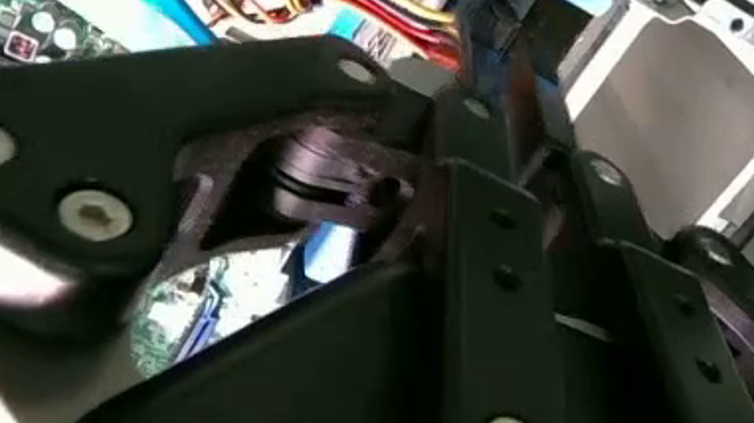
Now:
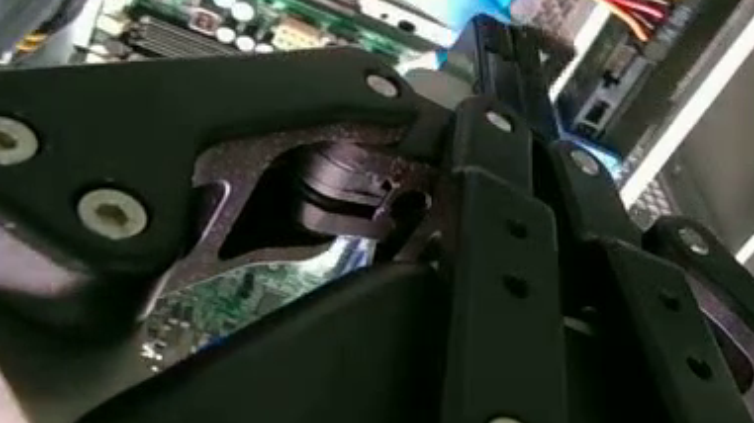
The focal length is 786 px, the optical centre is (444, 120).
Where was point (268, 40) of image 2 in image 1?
hidden
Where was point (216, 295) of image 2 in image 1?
hidden
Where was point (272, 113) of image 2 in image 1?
on the gripper
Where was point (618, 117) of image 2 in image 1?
hidden
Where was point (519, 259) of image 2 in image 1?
on the gripper
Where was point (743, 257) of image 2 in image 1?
hidden
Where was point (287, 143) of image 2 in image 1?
on the gripper
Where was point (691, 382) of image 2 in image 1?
on the gripper
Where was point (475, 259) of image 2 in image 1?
on the gripper
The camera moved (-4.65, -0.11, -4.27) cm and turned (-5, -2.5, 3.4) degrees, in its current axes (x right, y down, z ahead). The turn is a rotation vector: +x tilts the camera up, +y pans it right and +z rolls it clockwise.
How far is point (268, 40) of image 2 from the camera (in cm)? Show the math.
Match in image 1: hidden, so can't triangulate
Depth ≈ 35.7 cm
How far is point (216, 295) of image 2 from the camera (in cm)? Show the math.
Match in image 1: hidden, so can't triangulate
Depth ≈ 44.9 cm
